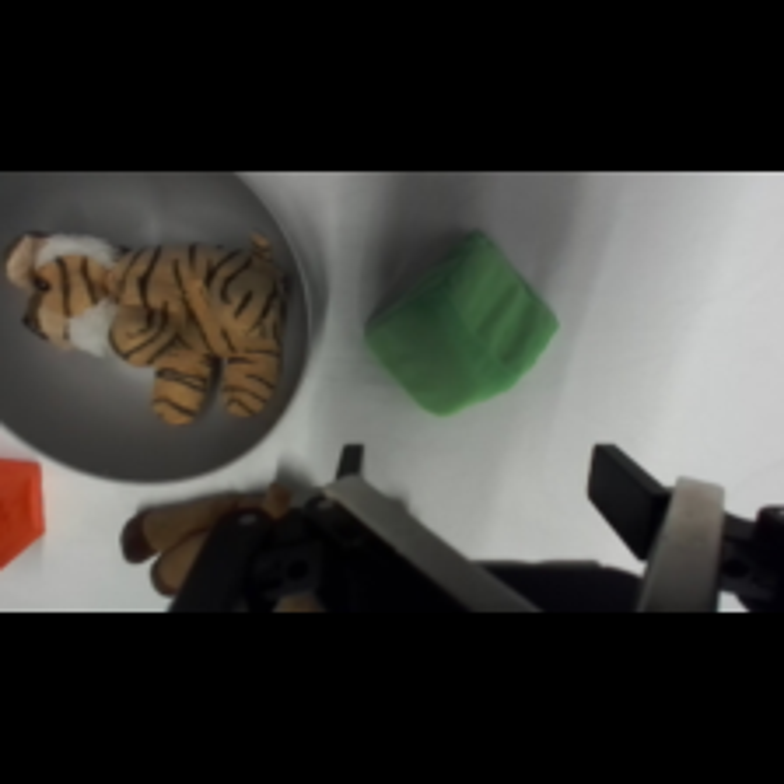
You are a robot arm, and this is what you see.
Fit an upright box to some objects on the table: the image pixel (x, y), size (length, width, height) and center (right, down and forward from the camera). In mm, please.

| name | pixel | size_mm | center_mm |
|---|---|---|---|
| green cube | [474, 327] | [93, 74, 47] | [40, -35, 246] |

